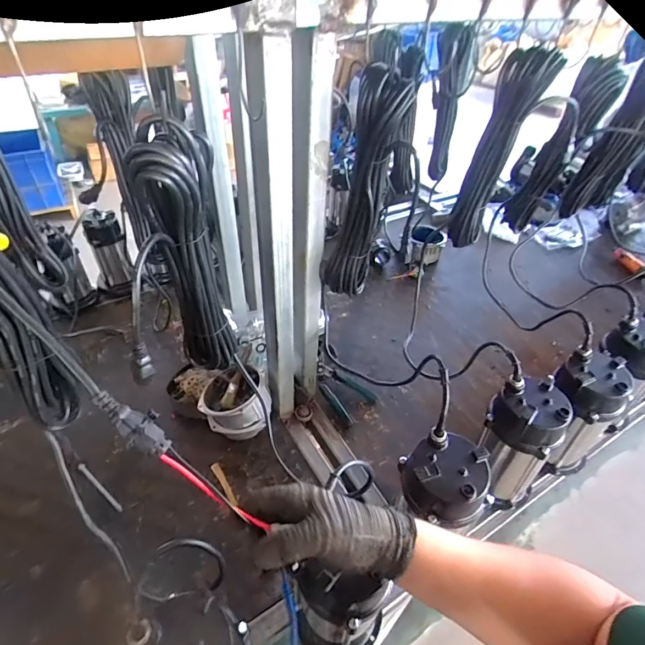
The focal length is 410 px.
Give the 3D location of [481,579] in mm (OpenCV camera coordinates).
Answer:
(152, 247, 396)

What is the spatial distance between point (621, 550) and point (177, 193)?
78.79 inches

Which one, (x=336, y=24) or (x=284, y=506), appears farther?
(x=336, y=24)

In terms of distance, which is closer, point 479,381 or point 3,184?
point 3,184

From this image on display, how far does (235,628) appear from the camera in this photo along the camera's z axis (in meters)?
0.480

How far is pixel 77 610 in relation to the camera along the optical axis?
0.652 m

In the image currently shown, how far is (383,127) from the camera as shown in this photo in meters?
0.537

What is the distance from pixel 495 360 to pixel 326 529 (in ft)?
2.807

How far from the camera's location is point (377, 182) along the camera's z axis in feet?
1.996

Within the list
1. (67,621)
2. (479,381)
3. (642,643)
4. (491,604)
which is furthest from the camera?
(479,381)

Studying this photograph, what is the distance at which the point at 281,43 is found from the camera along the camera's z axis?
0.448m

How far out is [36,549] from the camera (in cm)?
69.6

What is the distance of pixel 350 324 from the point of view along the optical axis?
1187 mm

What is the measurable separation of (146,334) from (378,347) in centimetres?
63.3

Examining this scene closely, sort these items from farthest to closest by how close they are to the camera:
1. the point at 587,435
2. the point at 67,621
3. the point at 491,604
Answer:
1. the point at 587,435
2. the point at 67,621
3. the point at 491,604

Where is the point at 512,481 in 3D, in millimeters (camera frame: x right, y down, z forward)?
(360, 301, 784)

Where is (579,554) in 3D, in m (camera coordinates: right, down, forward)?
(0.980, 0.884, 1.575)

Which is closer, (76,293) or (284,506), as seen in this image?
(284,506)

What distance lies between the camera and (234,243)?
86.1 centimetres

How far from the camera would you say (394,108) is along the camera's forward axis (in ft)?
1.714

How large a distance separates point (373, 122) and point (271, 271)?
26.2cm

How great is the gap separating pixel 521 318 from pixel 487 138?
0.461m

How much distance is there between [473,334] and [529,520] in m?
0.941
